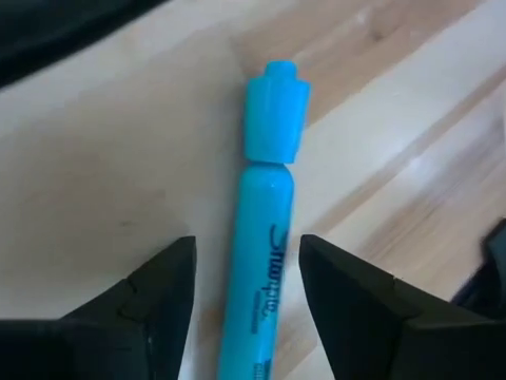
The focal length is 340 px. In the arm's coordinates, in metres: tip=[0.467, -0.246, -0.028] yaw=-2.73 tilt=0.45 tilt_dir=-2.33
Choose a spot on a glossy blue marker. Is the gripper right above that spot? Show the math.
Glossy blue marker: pixel (264, 232)
Where the gripper would land: (249, 253)
Offset right in the image ≈ -0.004 m
Offset up in the image ≈ 0.011 m
Image right, in the arm's axes = (cos(yaw), sin(yaw)) = (cos(-2.73), sin(-2.73)) = (-0.916, -0.400)
Image up, in the arm's axes = (-sin(yaw), cos(yaw)) = (0.400, -0.916)
Move = offset right · image right + offset up · image up = -0.004 · (-0.916, -0.400) + 0.011 · (0.400, -0.916) = (0.008, -0.008) m
Goal = tip + move = (0.467, -0.246) + (0.008, -0.008) = (0.475, -0.254) m
Distance to move = √(0.008² + (-0.008)²) = 0.011 m
Lined up (within 0.02 m)? 0.011 < 0.02, so yes
